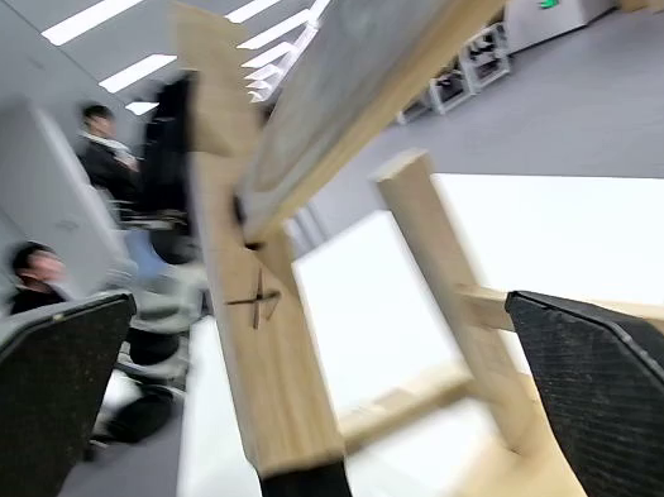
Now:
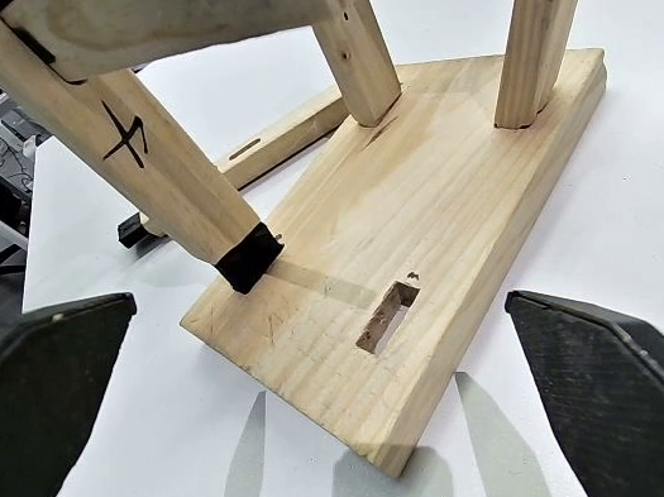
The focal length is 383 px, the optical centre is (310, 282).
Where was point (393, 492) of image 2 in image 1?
out of view
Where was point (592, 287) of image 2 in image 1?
out of view
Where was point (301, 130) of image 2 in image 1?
[454, 394]
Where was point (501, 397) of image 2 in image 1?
out of view
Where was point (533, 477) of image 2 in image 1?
out of view
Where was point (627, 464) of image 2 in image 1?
on the gripper
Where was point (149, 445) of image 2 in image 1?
out of view
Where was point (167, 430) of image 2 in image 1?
out of view
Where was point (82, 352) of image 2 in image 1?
on the gripper
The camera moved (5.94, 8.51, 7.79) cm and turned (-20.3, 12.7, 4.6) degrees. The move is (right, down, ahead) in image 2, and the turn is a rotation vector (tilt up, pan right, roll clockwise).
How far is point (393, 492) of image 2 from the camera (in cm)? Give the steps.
Same point in image 1: out of view, so can't triangulate
Estimated depth ≈ 14.7 cm
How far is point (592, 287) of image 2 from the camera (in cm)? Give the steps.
Same point in image 1: out of view, so can't triangulate
Estimated depth ≈ 15.7 cm
